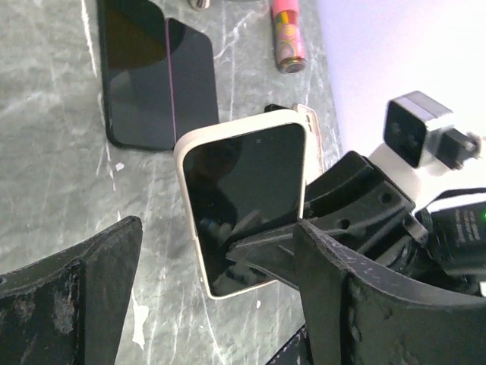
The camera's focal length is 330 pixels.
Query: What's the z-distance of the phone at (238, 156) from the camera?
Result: 17.0 centimetres.
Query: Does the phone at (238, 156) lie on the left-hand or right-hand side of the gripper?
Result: Right.
